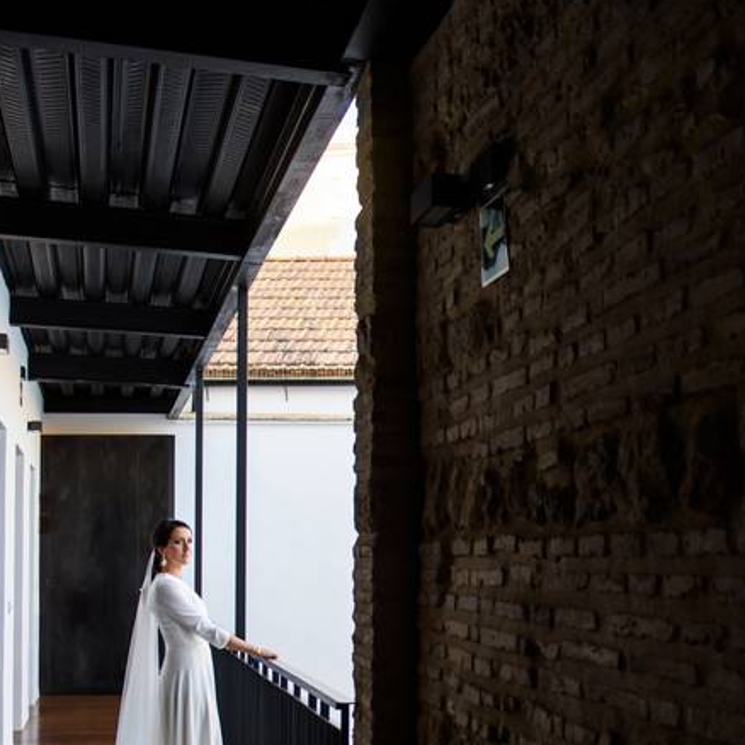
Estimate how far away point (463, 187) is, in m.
3.746
